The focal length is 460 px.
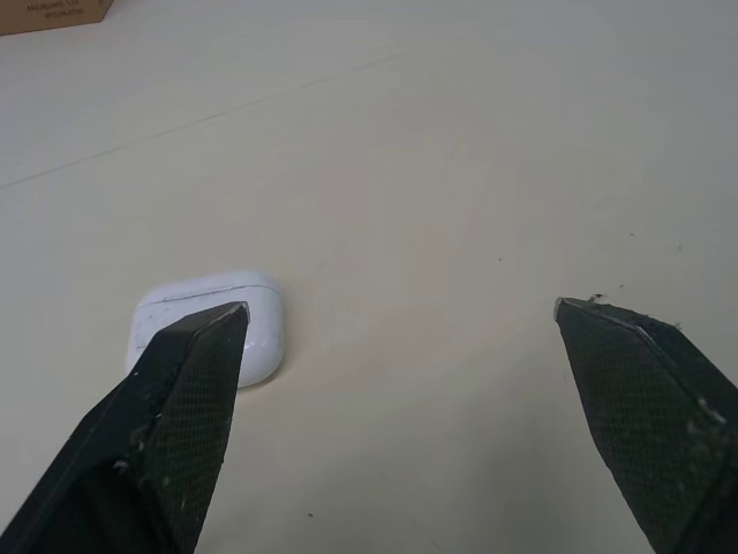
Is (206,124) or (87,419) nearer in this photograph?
(87,419)

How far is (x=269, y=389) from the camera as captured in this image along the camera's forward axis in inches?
6.09

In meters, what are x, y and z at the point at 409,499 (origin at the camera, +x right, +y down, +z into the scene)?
(0.011, 0.058, 0.118)

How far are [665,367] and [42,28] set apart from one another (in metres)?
0.543

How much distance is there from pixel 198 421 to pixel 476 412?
0.278ft

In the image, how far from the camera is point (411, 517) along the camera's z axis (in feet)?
0.375

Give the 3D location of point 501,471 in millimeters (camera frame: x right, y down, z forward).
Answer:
(33, 49, 113)

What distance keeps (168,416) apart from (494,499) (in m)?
0.082

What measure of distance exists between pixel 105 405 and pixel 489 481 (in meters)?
0.091

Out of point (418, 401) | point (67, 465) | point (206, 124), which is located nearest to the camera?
point (67, 465)

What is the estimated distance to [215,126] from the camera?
28.1 centimetres

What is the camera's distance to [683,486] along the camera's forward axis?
6.2cm

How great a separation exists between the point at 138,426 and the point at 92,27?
498 millimetres

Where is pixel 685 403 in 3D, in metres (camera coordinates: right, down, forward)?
(0.043, 0.017, 0.062)

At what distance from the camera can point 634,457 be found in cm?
7.2

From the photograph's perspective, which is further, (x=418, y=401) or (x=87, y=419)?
(x=418, y=401)

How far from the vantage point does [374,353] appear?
0.161 meters

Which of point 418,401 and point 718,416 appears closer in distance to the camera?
point 718,416

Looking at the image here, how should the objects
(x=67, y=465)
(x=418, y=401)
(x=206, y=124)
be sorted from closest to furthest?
(x=67, y=465) < (x=418, y=401) < (x=206, y=124)

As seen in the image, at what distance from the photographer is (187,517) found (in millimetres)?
66

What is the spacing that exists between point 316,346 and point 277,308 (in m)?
0.021

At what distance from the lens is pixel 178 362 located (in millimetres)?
68

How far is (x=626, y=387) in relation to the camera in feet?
0.244
